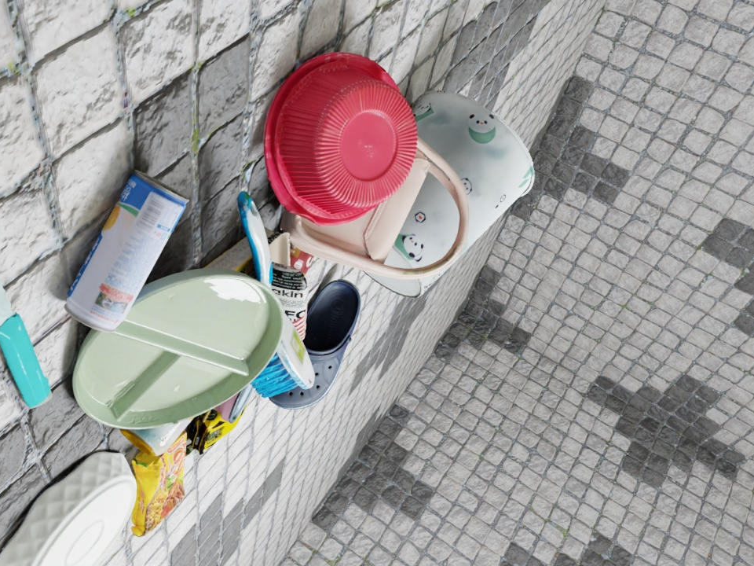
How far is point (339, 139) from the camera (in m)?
0.752
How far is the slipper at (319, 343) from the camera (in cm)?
124.5
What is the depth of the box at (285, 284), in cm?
89.1
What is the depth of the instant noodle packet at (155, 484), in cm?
97.3
